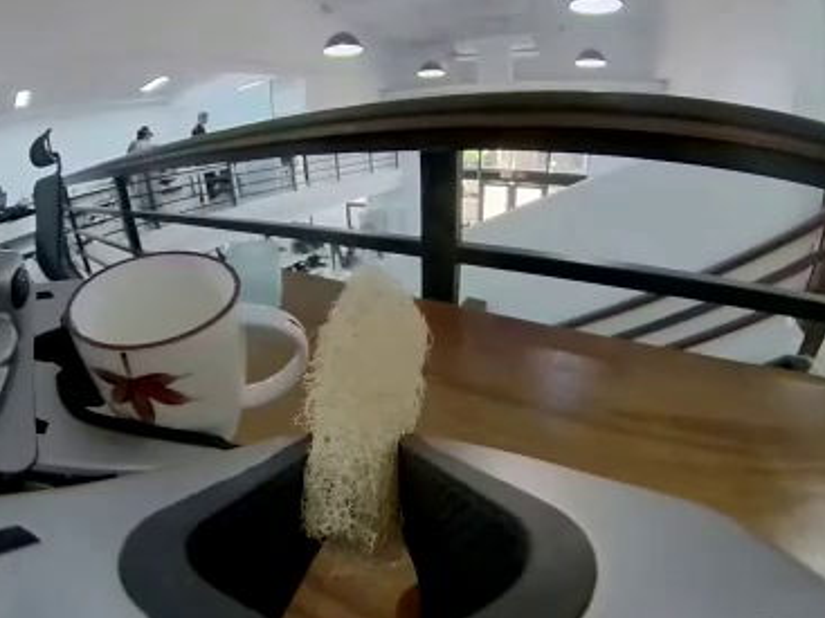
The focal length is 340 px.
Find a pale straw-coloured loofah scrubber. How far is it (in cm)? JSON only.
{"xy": [365, 374], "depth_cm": 10.0}
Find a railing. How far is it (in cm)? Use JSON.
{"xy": [484, 126], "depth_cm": 43.1}
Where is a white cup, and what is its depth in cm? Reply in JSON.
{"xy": [160, 322], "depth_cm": 15.2}
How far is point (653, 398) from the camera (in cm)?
26.3
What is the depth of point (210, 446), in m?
0.123
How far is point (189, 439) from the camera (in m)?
0.120
